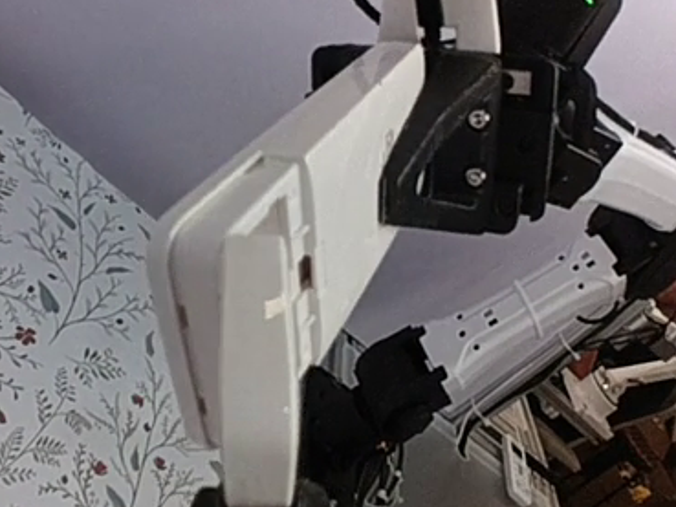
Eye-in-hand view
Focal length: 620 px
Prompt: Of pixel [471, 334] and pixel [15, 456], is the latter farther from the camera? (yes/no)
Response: no

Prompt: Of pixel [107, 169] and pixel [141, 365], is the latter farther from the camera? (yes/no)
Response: no

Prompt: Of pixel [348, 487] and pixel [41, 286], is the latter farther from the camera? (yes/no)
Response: no

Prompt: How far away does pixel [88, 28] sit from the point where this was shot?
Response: 24.8 in

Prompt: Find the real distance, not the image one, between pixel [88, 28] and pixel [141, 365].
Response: 15.2 in

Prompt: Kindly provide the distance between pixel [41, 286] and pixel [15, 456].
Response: 6.4 in

